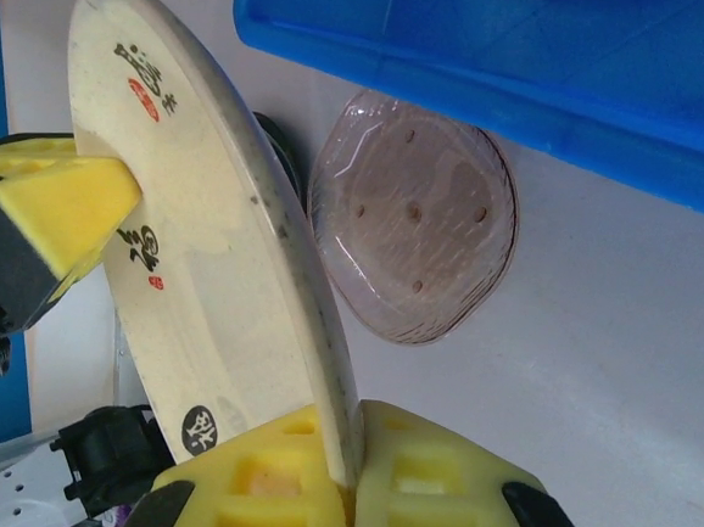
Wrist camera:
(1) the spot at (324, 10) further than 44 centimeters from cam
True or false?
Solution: false
